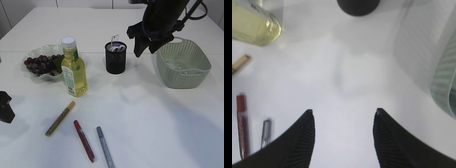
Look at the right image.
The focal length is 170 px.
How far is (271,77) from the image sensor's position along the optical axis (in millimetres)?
323

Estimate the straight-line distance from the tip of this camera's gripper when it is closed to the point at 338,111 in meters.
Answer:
0.192

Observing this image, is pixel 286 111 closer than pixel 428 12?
No

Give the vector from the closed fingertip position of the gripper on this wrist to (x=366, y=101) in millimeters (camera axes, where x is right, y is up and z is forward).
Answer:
(40, -17, 182)

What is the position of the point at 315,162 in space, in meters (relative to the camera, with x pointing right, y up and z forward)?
(-0.053, -0.154, 0.315)

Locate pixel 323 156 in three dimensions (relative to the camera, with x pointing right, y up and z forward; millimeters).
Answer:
(-38, -143, 313)

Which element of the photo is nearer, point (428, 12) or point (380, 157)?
point (380, 157)

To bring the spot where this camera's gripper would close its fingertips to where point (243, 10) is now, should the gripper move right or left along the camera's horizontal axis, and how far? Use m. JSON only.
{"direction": "left", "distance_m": 0.127}

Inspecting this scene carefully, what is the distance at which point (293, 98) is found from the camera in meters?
0.318

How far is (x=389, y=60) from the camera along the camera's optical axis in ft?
0.981

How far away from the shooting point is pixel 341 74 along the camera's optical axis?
0.309 m

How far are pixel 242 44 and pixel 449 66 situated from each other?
13.81 inches

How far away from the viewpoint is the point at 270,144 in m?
0.077

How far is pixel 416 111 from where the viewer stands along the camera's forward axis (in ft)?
0.967

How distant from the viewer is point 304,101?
31.5cm

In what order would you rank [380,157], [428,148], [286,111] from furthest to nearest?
[286,111], [380,157], [428,148]

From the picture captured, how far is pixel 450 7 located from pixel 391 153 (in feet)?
0.979

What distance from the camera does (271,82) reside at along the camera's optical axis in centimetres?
32.2

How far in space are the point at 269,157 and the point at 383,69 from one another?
25.7 centimetres

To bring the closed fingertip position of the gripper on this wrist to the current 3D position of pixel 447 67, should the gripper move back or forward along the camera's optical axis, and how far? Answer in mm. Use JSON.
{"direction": "forward", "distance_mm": 110}

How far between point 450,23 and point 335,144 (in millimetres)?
286

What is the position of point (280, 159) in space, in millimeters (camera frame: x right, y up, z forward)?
(-24, -31, 64)

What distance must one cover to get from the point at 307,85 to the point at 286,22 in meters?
0.123

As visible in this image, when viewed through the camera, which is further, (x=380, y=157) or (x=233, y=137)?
(x=233, y=137)

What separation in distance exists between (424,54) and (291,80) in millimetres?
240

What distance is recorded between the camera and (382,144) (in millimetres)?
99

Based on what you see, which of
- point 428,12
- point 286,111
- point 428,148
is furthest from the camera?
point 286,111
